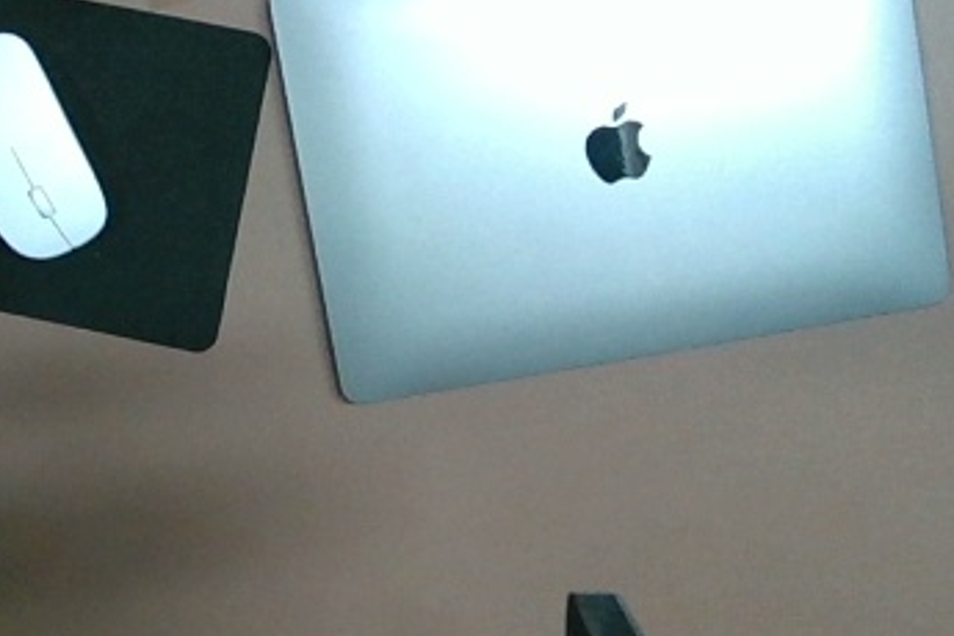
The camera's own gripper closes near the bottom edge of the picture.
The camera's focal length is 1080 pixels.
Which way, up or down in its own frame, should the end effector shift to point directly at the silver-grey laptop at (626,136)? up
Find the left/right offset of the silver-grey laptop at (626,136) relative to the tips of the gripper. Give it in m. right: 0.16 m
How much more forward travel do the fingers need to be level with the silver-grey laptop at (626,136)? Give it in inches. 14 in
